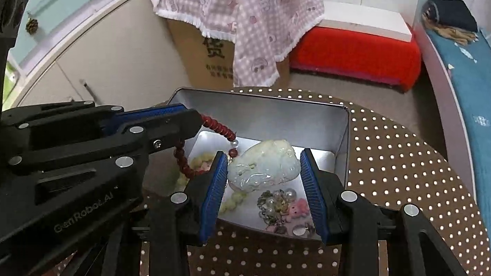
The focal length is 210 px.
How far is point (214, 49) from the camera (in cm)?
85.7
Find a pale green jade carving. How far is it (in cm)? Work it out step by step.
Location: (264, 165)
Edge pixels: (255, 144), (268, 186)
Span in pixels = √((268 - 255)² + (186 - 144)²) = 44 px
Actual span ≈ 2.6 cm
Depth = focal length × actual span / span in pixels = 210 × 2.6 / 44 = 12.4 cm
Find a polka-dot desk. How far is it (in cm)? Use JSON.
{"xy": [403, 173], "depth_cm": 16.4}
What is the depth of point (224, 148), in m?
0.208
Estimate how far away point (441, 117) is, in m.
0.671
